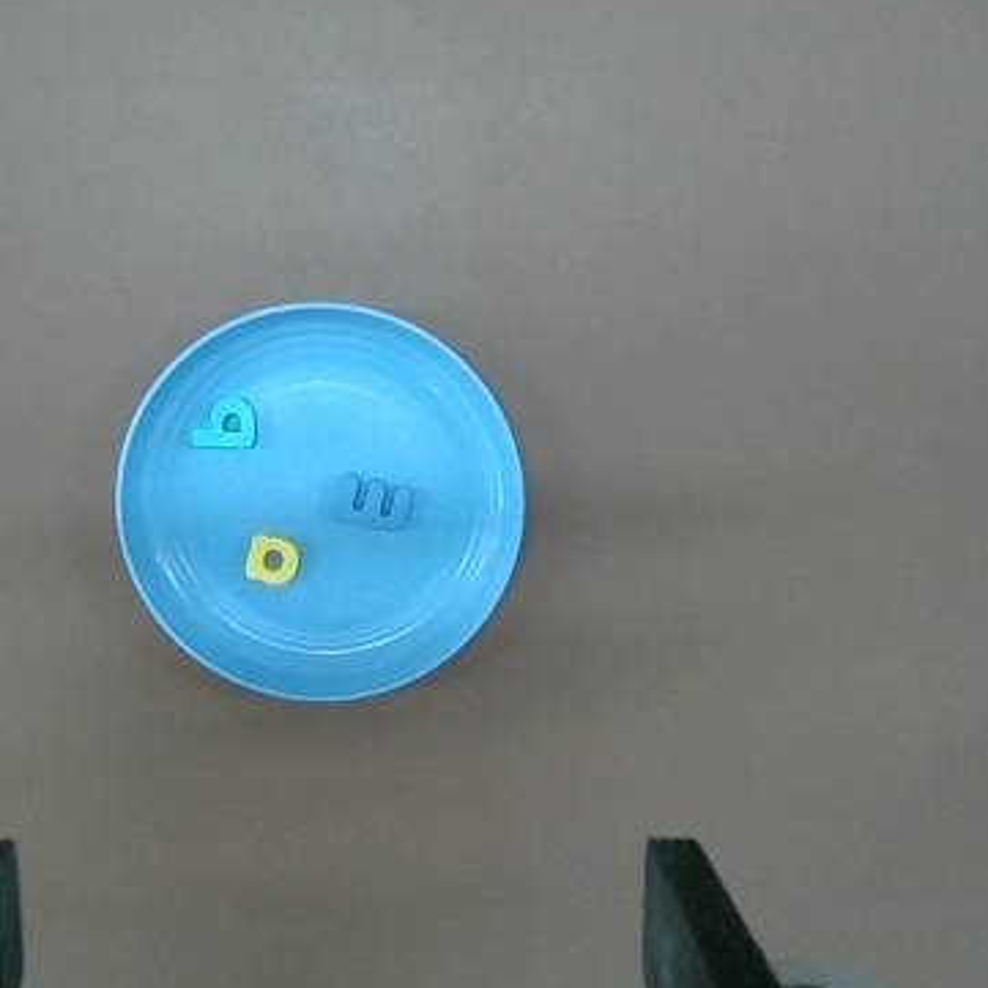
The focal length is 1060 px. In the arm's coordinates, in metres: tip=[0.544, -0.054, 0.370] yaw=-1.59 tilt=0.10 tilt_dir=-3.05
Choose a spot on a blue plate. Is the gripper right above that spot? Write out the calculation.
Blue plate: pixel (368, 381)
Going straight down, the gripper lands at: (373, 446)
Offset right in the picture: about -0.002 m
Offset up in the picture: about 0.032 m
Picture right, in the arm's axes = (cos(yaw), sin(yaw)) = (cos(-1.59), sin(-1.59)) = (-0.019, -1.000)
Picture up, in the arm's axes = (-sin(yaw), cos(yaw)) = (1.000, -0.019)
Move = offset right * picture right + offset up * picture up = -0.002 * (-0.019, -1.000) + 0.032 * (1.000, -0.019) = (0.032, 0.001) m
Goal = tip + move = (0.544, -0.054) + (0.032, 0.001) = (0.576, -0.053) m
Length of the move = sqrt(0.032^2 + 0.001^2) = 0.032 m
Lined up (within 0.02 m)? 0.032 >= 0.02, so no
